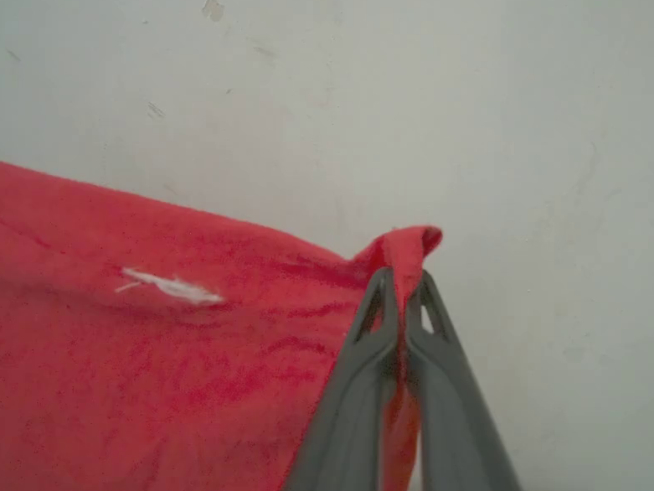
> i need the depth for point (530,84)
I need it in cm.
About 33.1 cm from the camera.
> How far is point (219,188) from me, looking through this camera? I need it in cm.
The depth is 42.1 cm.
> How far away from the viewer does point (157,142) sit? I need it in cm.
Close to 41.2 cm.
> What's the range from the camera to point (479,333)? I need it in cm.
44.8 cm from the camera.
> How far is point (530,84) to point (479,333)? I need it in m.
approx 0.270 m
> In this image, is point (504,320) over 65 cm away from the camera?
No.
